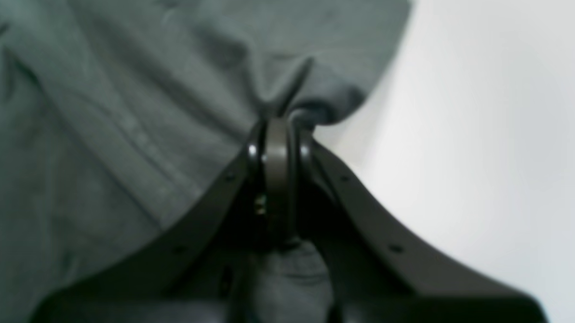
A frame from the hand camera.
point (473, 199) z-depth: 6.2in
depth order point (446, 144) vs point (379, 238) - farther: Point (446, 144)
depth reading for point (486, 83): 6.9in
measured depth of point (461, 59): 6.9in
